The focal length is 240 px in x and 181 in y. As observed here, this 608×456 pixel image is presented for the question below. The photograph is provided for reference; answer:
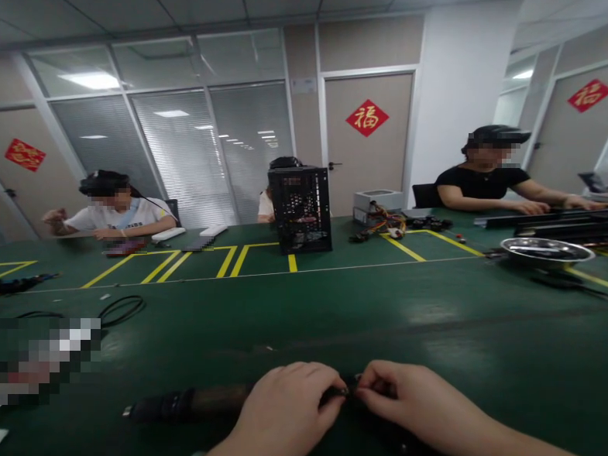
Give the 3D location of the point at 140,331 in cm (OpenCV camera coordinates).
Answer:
(-33.3, 28.1, 45.8)

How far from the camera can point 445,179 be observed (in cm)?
137.5

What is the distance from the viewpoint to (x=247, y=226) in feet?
4.029

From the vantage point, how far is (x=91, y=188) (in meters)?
1.131

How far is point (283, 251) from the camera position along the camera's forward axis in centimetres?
79.9

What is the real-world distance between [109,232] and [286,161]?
1.006m

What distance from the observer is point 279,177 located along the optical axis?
683 millimetres

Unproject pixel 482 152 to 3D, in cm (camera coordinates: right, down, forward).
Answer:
(90.9, -51.6, 131.0)

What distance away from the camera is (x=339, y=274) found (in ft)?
2.146

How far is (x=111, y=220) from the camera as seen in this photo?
1.281 meters

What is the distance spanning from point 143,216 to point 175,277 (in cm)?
89.9

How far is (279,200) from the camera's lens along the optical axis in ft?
2.337

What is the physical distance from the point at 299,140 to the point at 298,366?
9.077 feet

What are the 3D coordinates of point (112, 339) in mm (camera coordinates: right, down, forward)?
(-387, 300, 448)

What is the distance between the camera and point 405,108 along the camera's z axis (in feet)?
8.650

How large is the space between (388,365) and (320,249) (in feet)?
1.733

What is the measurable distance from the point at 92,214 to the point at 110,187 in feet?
0.874
